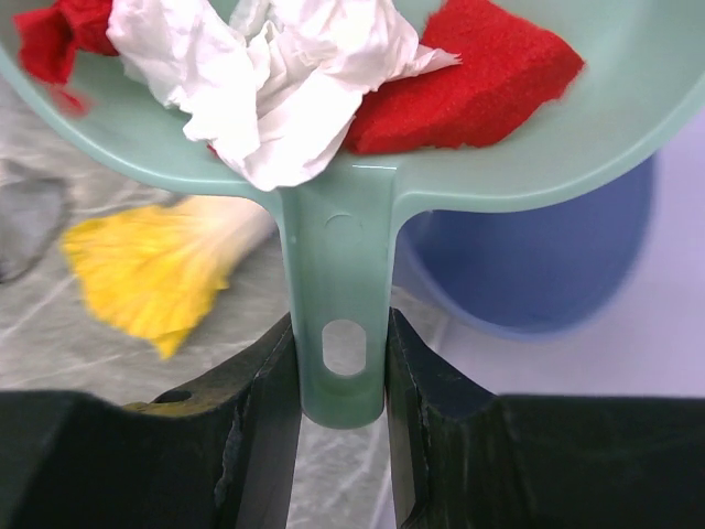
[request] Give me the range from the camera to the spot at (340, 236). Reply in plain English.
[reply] 0.107 m.
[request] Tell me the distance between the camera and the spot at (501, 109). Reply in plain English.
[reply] Roughly 0.104 m from the viewpoint.
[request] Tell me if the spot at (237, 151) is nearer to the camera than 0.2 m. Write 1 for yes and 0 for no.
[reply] 1
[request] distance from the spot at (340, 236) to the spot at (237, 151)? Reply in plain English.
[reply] They're about 0.032 m apart.
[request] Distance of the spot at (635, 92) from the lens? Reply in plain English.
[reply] Looks like 0.096 m.
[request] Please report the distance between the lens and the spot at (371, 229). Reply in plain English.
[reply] The camera is 0.106 m from the spot at (371, 229).
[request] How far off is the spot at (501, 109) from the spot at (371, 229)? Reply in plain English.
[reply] That's roughly 0.042 m.
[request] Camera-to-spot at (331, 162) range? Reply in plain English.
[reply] I'd estimate 0.102 m.
